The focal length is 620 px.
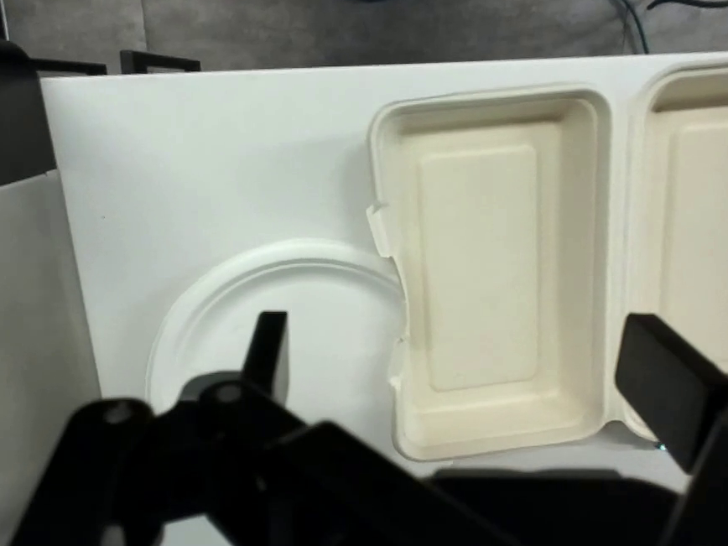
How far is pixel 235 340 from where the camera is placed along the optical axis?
1.418ft

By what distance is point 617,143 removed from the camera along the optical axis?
0.394 metres

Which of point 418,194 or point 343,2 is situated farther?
point 343,2

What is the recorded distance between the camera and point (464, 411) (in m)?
0.427

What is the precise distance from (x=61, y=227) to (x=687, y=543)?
16.04 inches

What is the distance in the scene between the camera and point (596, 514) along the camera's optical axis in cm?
8.9

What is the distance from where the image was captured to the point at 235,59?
1.193 m

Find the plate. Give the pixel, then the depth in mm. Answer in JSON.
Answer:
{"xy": [332, 327], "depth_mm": 432}

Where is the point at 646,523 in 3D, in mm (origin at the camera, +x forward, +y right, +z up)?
(87, 39, -35)

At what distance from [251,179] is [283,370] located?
277mm

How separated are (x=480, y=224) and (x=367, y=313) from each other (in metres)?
0.097

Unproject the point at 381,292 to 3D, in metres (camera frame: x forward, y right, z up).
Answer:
(0.422, 0.011, -0.013)

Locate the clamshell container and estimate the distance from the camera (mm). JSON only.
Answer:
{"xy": [600, 245], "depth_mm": 415}

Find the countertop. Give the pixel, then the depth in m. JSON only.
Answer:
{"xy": [199, 151], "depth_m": 0.396}

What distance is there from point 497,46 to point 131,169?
38.11 inches

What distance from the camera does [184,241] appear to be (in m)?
0.413

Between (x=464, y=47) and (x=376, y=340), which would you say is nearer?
(x=376, y=340)

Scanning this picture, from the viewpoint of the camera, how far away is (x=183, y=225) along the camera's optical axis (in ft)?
1.344

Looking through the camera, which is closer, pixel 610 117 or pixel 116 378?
pixel 610 117

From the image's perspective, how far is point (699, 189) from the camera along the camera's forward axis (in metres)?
0.403
